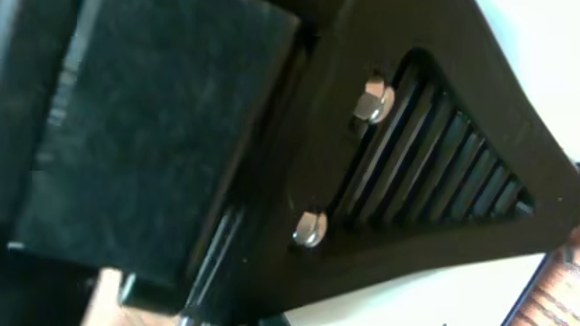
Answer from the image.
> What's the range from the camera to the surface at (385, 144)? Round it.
Roughly 0.07 meters from the viewpoint.
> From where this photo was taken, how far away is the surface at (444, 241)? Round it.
Maybe 0.08 meters.
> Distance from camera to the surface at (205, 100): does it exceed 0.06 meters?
No.
